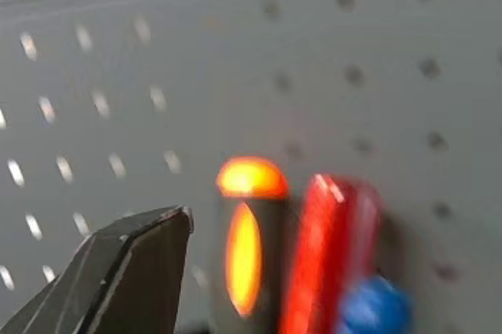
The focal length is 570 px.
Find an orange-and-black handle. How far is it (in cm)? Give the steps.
Pixel: (245, 273)
Edges: (210, 298), (279, 303)
Size in pixels = √((279 - 210)² + (303 - 298)²) = 69 px
True size ≈ 2.4 cm
Depth = focal length × true size / size in pixels = 570 × 2.4 / 69 = 19.8 cm
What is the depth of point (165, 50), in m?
0.199
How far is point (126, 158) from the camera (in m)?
0.219
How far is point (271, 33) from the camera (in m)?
0.187
